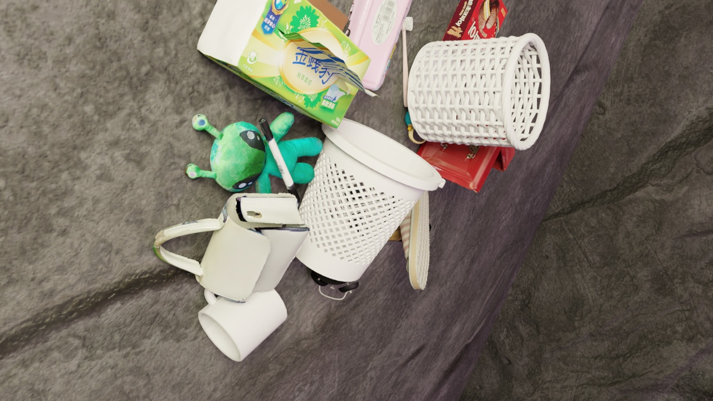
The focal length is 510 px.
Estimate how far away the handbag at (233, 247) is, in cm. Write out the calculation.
Edge pixels: (153, 241), (303, 241)
Physical span parallel to the image plane ≈ 18.8 cm
Apparent span = 303 − 153 = 150 px
Distance = focal length × physical span ÷ apparent span = 510 × 18.8 ÷ 150 = 63.9 cm
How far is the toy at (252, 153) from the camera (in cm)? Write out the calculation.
Edge pixels: (185, 168), (313, 168)
Physical span parallel to the image plane ≈ 16.4 cm
Apparent span = 313 − 185 = 128 px
Distance = focal length × physical span ÷ apparent span = 510 × 16.4 ÷ 128 = 65.3 cm
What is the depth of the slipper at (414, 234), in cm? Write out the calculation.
Edge pixels: (423, 192), (423, 289)
Physical span parallel to the image plane ≈ 20.5 cm
Apparent span = 289 − 192 = 97 px
Distance = focal length × physical span ÷ apparent span = 510 × 20.5 ÷ 97 = 107.8 cm
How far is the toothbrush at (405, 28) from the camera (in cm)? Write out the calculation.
Edge pixels: (410, 16), (404, 106)
Physical span parallel to the image plane ≈ 15.6 cm
Apparent span = √((410 − 404)² + (106 − 16)²) = 90 px
Distance = focal length × physical span ÷ apparent span = 510 × 15.6 ÷ 90 = 88.4 cm
